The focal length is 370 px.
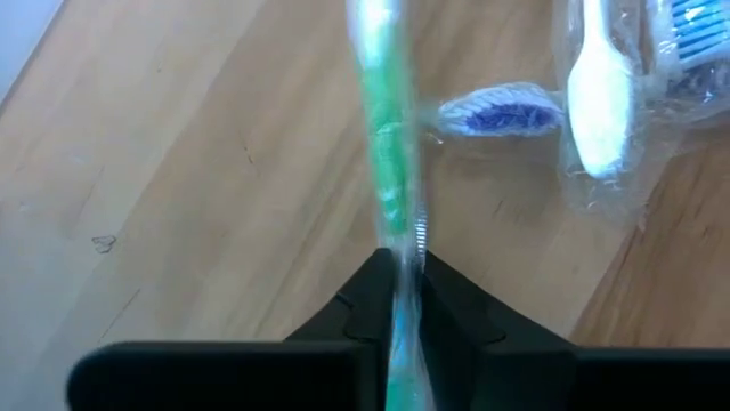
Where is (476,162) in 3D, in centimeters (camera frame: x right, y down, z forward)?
(3.0, -1.3, 10.2)

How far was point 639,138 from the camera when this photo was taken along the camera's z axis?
9.0cm

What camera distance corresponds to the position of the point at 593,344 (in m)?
0.098

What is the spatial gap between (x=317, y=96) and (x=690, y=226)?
0.110 metres

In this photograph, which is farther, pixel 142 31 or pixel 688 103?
pixel 142 31

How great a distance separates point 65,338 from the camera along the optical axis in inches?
4.51

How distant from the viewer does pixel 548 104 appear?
0.089m

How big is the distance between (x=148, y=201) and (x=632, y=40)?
0.458 ft

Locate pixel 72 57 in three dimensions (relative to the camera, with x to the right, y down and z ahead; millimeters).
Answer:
(-99, -50, 122)

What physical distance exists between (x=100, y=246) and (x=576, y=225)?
143 mm

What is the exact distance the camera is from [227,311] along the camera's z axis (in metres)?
0.110

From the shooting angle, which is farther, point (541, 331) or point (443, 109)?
point (443, 109)

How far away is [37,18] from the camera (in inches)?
4.80

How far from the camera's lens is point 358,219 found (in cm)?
10.8

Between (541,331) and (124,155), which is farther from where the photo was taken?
(124,155)

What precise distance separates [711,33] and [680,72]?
0.010 m

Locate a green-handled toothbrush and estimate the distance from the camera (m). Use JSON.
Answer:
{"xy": [386, 160], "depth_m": 0.102}

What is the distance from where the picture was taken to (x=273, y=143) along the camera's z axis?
11.3cm
